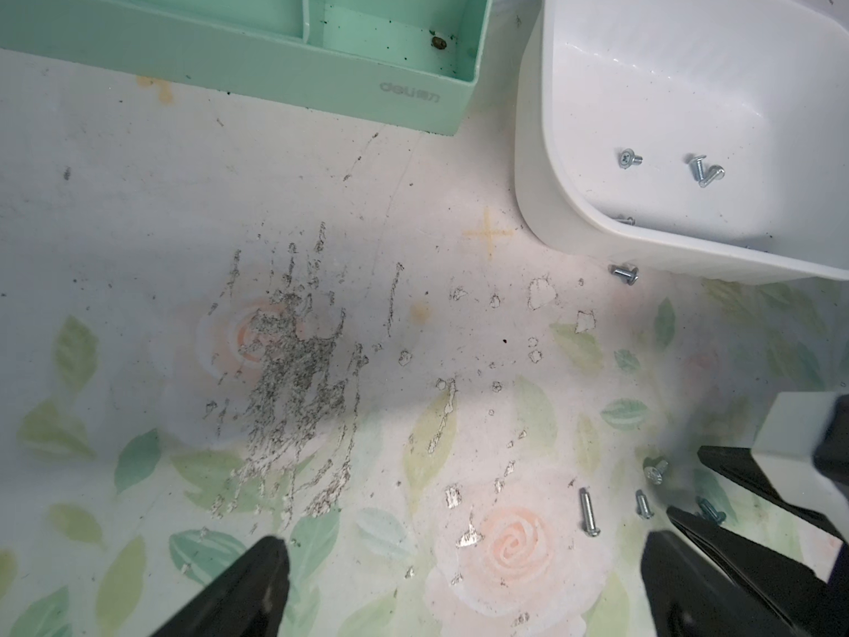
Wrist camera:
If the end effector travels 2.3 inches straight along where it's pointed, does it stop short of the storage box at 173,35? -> Yes.
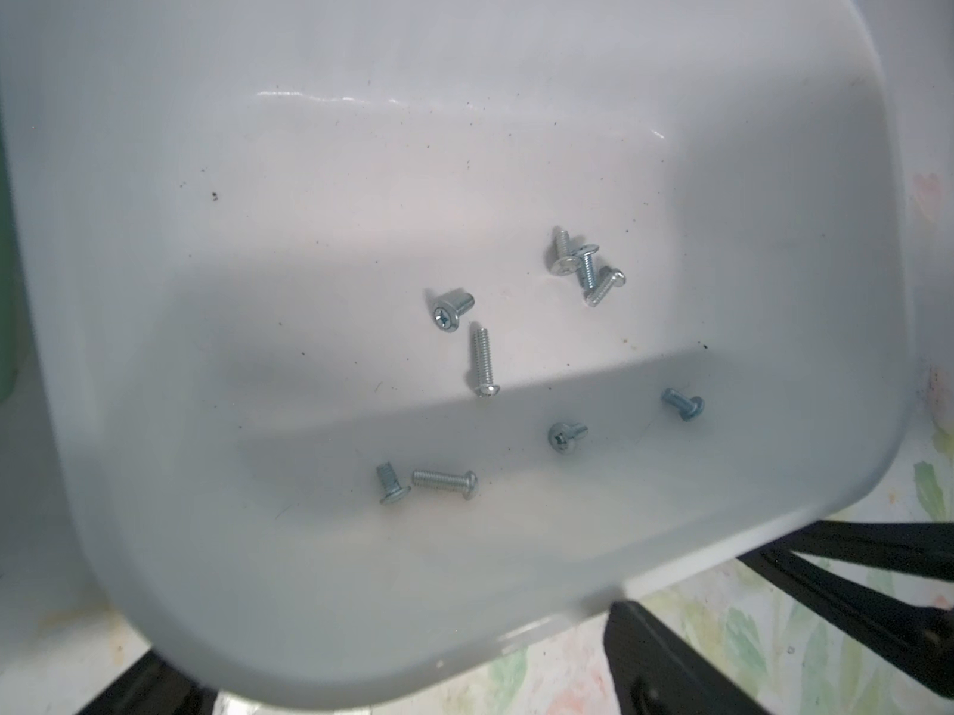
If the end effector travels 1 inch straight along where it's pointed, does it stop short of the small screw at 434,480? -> Yes.
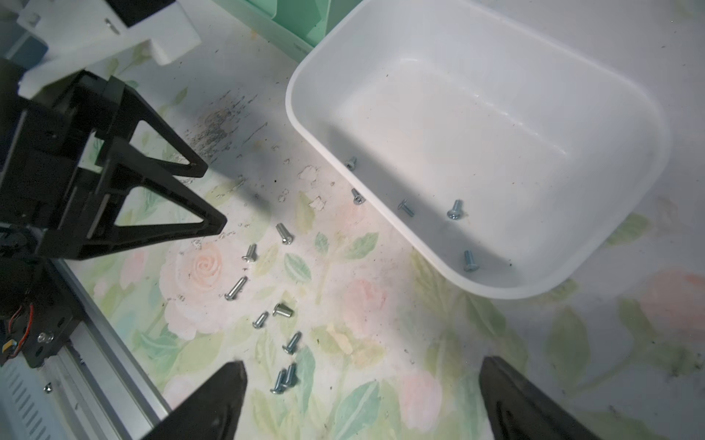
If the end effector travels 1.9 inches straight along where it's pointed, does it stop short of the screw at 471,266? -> Yes.
